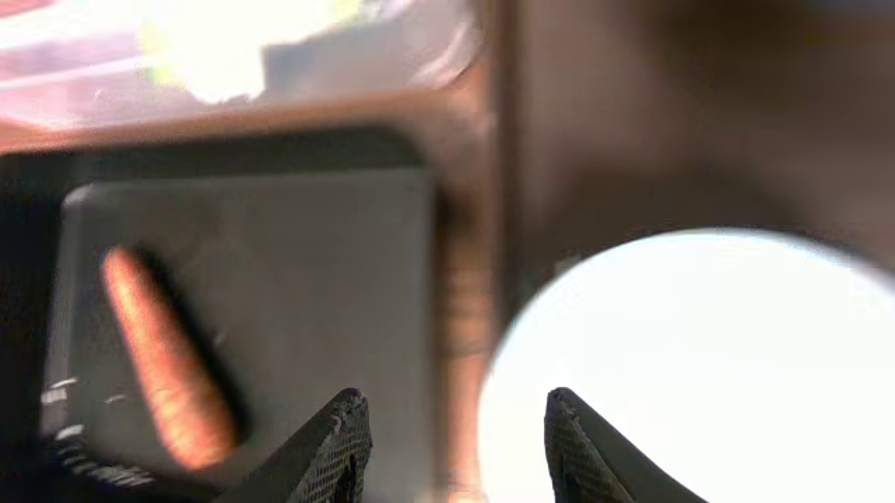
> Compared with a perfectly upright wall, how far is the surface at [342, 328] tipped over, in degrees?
~90°.
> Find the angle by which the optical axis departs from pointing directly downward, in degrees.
~20°.
